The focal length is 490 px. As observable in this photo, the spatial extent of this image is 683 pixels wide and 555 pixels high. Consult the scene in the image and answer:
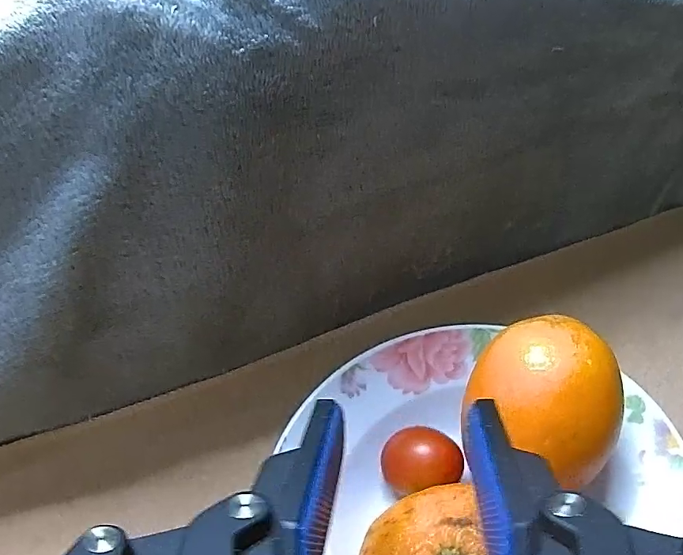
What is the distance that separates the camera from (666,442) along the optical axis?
0.167m

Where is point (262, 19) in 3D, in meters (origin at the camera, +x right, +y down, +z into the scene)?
(-0.026, -0.078, 0.132)

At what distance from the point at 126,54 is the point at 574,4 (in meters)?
0.175

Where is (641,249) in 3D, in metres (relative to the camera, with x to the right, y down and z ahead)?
(0.199, -0.020, 0.281)

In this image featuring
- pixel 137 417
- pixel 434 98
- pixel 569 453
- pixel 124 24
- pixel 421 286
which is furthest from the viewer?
pixel 421 286

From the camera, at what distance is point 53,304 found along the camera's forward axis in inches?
5.78

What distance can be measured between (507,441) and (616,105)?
0.204 m

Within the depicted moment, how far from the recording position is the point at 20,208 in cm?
13.2

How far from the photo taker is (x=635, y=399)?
0.606 ft

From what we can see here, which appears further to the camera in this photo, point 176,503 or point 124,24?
point 176,503

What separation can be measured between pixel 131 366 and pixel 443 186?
0.489ft

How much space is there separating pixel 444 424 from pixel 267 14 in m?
0.175

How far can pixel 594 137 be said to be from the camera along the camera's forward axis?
224 millimetres

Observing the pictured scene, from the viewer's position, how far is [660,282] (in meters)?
0.264

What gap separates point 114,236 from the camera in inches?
5.74

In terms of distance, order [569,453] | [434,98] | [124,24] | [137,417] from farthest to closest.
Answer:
[137,417] > [434,98] > [569,453] > [124,24]

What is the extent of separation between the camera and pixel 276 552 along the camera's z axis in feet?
0.238

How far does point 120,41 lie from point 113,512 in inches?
7.24

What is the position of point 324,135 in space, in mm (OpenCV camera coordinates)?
(-7, -48, 162)

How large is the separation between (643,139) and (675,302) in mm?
105

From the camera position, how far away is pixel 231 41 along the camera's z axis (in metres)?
0.130

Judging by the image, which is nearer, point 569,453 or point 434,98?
point 569,453

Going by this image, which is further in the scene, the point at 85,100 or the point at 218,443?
the point at 218,443
